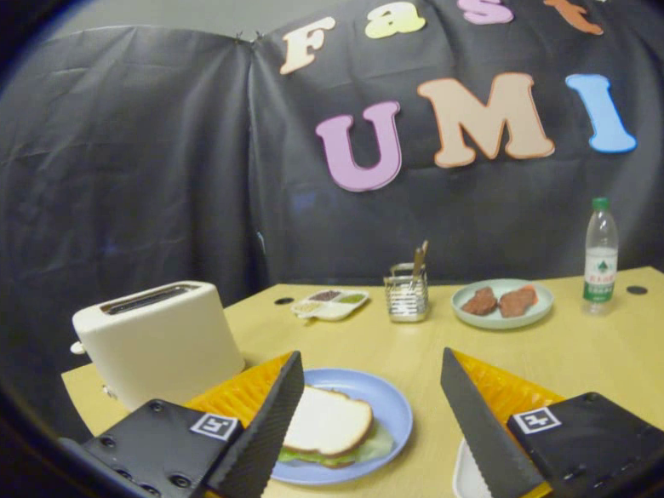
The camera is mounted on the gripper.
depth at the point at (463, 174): 75 cm
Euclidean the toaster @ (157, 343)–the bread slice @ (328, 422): 23 cm
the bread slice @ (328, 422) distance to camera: 22 cm
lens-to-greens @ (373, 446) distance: 20 cm
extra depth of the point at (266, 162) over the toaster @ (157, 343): 83 cm
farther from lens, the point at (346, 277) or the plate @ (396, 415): the point at (346, 277)
